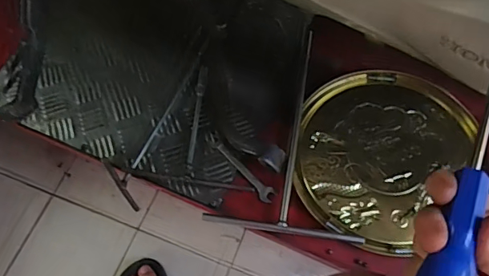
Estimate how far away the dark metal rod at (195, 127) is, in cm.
66.8
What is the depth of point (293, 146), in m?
0.637
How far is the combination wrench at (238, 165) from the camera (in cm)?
64.2
